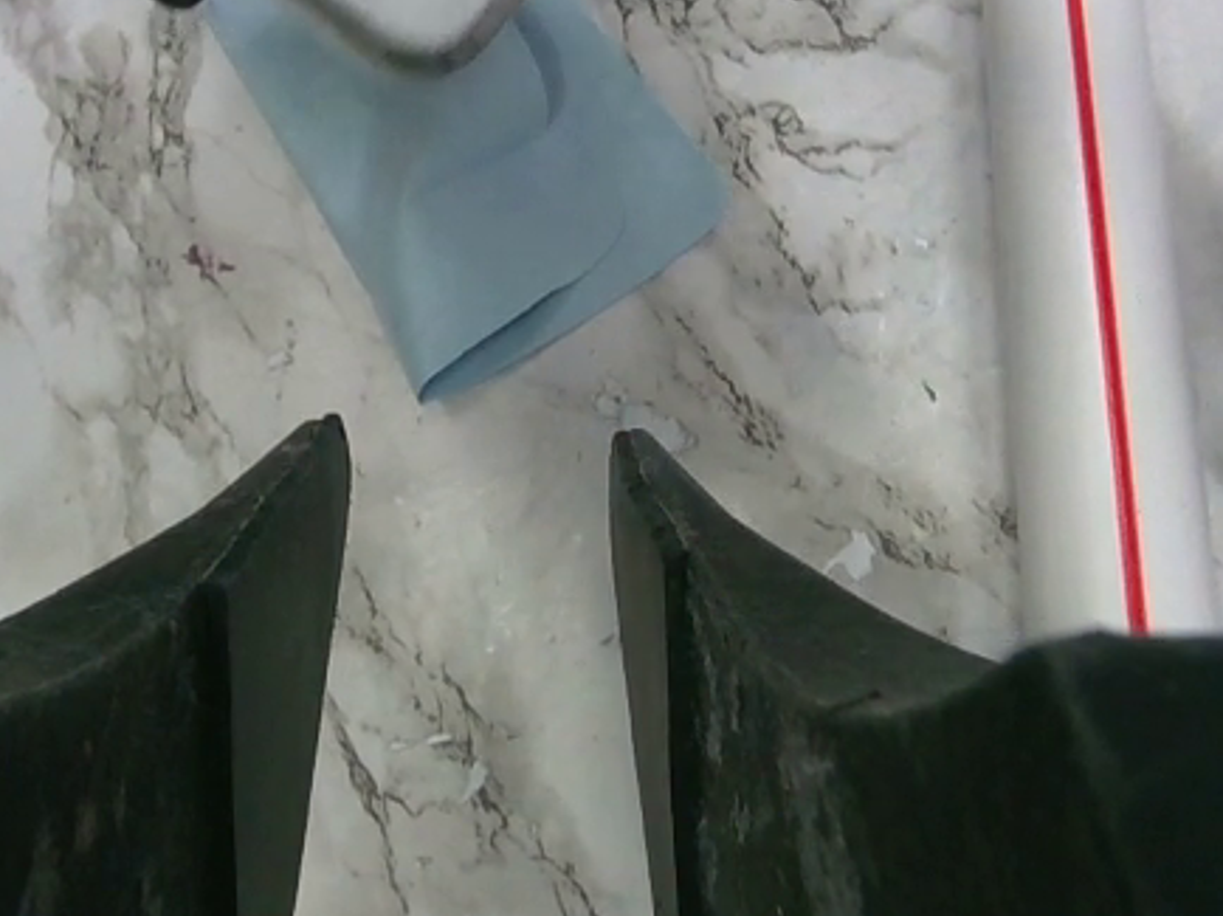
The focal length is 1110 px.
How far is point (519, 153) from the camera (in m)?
0.235
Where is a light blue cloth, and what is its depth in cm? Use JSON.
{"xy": [511, 193], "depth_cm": 23.2}
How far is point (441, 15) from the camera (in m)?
0.097
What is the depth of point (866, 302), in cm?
20.0
